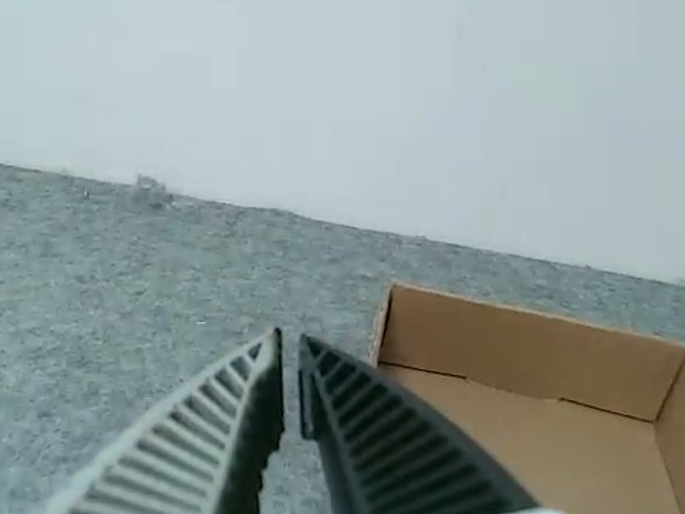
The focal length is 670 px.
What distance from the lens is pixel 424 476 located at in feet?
0.302

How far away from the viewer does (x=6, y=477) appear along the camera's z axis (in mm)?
298

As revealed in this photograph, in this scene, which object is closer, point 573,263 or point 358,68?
point 358,68

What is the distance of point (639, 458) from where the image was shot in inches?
13.90

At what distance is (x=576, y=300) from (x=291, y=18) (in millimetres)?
293

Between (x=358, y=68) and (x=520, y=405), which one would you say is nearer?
(x=520, y=405)

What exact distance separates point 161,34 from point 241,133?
9.2 cm

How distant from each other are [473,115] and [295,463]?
29.0 centimetres

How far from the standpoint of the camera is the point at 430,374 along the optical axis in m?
0.388

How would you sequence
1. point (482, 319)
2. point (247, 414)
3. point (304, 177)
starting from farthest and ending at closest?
point (304, 177), point (482, 319), point (247, 414)

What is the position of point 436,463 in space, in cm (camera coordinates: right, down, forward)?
(1.3, 2.9, 9.4)

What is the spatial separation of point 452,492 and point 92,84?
508mm

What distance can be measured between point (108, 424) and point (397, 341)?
158 millimetres

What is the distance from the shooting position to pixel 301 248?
19.76 inches

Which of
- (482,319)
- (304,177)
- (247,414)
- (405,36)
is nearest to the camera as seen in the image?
(247,414)

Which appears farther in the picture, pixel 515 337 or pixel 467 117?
pixel 467 117

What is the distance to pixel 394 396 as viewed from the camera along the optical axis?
0.357ft

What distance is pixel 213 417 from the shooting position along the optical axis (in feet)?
0.336

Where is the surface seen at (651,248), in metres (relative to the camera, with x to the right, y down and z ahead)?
(0.246, -0.007, 0.526)

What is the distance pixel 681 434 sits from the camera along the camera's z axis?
342mm

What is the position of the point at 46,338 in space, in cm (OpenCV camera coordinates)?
(-16.6, 4.6, 38.0)

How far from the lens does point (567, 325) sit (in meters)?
0.354

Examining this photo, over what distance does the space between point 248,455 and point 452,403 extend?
28.2cm
